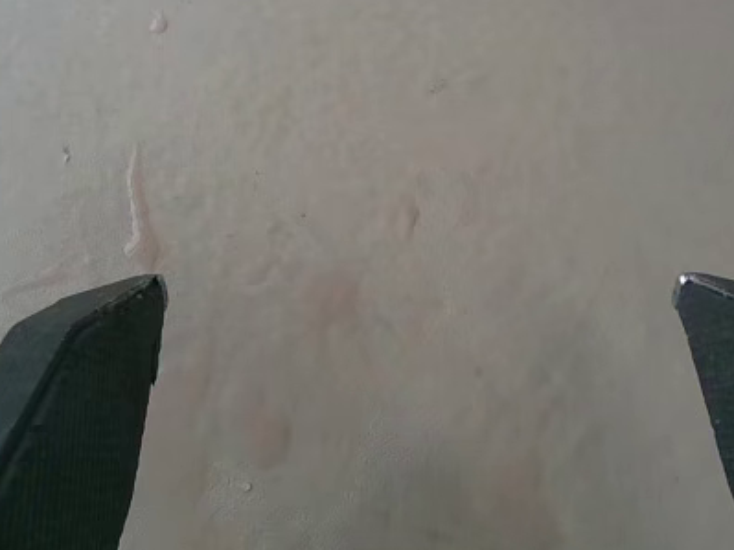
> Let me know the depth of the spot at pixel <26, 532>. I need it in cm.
6 cm
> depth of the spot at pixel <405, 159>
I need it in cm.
15 cm
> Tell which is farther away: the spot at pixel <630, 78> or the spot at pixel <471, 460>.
the spot at pixel <630, 78>
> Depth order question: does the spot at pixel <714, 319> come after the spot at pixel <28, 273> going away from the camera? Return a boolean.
false
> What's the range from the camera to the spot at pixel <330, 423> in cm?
13 cm
